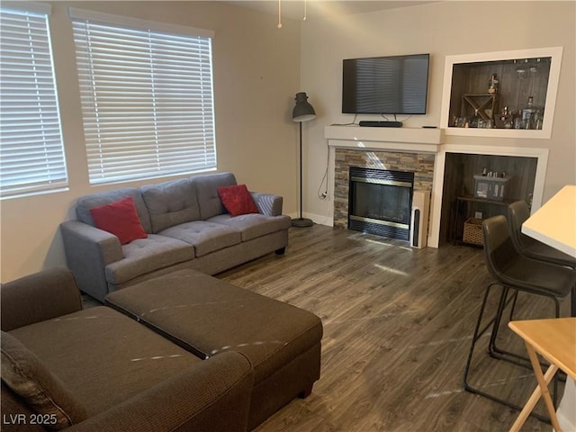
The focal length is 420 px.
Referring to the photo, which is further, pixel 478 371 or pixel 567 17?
pixel 567 17

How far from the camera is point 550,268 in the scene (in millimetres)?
2334

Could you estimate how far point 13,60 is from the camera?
125 inches

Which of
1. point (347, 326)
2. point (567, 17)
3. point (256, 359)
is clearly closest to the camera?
point (256, 359)

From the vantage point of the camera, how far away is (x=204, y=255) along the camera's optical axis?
3680mm

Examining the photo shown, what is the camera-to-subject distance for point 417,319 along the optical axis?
3162 mm

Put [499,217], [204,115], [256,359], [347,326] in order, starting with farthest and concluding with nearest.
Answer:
1. [204,115]
2. [347,326]
3. [499,217]
4. [256,359]

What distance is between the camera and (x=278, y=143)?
18.1 ft

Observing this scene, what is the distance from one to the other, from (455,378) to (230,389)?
1.59m

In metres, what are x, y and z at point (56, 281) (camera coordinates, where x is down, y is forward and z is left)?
(0.35, 2.25, 1.24)

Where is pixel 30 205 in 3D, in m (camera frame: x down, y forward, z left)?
(-0.08, 3.39, 2.08)

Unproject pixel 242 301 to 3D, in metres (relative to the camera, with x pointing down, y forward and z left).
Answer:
(0.48, 2.35, 0.25)

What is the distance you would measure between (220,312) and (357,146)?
11.4ft

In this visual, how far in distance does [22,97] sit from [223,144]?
2079mm

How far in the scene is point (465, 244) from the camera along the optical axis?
4875 mm

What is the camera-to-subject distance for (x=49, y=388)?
1.22m

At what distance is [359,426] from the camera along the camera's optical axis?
6.95ft

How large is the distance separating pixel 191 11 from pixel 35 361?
12.9 feet

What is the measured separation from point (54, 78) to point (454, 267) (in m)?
3.99

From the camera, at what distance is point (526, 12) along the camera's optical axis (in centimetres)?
389

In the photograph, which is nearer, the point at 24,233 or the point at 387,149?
the point at 24,233

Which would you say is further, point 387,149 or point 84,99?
point 387,149

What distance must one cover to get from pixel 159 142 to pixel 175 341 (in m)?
2.73
